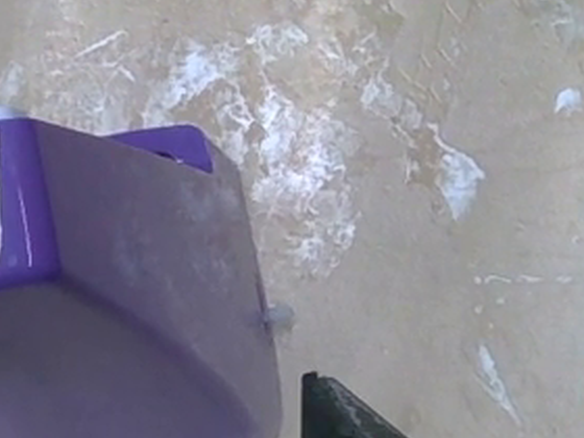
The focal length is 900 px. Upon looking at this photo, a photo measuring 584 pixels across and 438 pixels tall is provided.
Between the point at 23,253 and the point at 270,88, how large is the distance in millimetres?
211

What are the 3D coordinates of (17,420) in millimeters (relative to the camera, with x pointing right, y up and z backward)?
(-58, -43, -183)

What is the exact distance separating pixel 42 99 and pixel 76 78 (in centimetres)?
1.5

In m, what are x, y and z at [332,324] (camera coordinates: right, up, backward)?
(0.013, -0.037, -0.315)

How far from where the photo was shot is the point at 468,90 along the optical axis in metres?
0.33

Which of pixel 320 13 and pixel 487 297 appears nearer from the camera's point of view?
pixel 487 297

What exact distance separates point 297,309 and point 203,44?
0.10 metres

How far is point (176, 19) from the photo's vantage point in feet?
1.11

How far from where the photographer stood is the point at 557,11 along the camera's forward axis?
0.34m

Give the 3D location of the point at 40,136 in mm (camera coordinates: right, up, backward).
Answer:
(-40, 13, -138)

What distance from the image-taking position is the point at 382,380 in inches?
12.27

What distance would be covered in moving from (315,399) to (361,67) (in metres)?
0.22

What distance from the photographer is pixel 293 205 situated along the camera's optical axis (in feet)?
1.06

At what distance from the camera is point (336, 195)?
32.4 cm

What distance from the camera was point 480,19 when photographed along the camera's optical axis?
1.107 feet

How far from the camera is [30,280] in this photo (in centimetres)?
13.2

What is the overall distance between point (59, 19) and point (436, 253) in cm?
16.5

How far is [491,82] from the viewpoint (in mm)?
333
